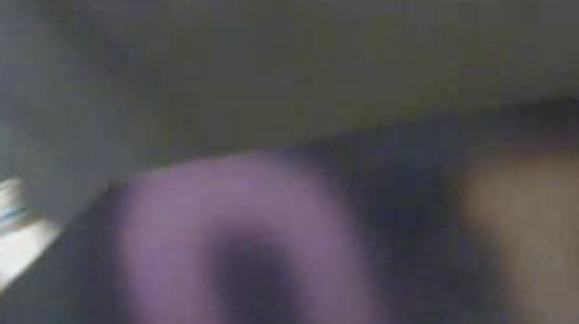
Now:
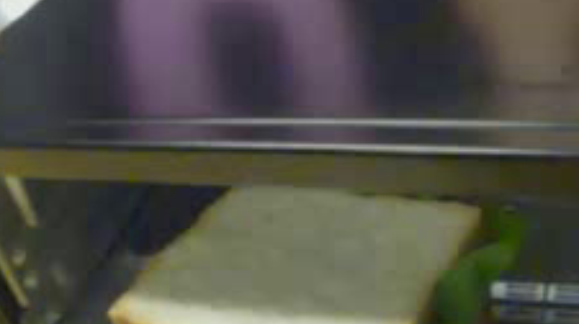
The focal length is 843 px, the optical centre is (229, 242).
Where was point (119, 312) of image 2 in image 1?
out of view
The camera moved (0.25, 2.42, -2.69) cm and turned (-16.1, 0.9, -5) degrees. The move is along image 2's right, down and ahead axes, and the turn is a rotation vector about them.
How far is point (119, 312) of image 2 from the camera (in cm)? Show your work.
In image 1: out of view, so can't triangulate
Depth by eye: about 29.1 cm
